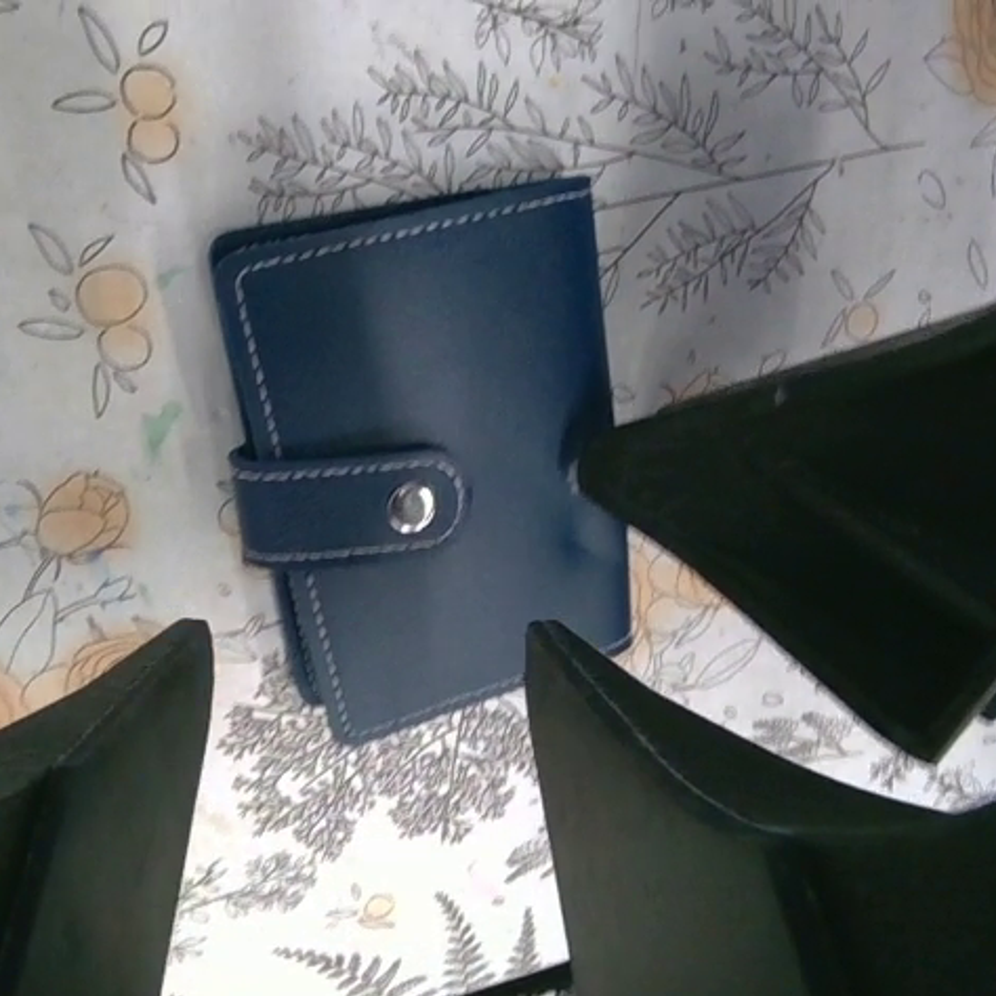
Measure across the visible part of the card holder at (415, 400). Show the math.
True size ~ 10.7 cm
Edges: (398, 205), (449, 711)
Size in pixels = sqrt((449 - 398)**2 + (711 - 205)**2) = 509 px
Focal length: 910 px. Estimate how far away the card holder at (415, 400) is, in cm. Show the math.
Distance from the camera = focal length * true size / size in pixels = 910 * 10.7 / 509 = 19.1 cm
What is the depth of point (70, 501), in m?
0.180
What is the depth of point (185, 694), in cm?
12.5
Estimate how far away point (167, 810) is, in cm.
11.4
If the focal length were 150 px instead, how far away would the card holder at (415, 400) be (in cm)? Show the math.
Distance from the camera = focal length * true size / size in pixels = 150 * 10.7 / 509 = 3.2 cm
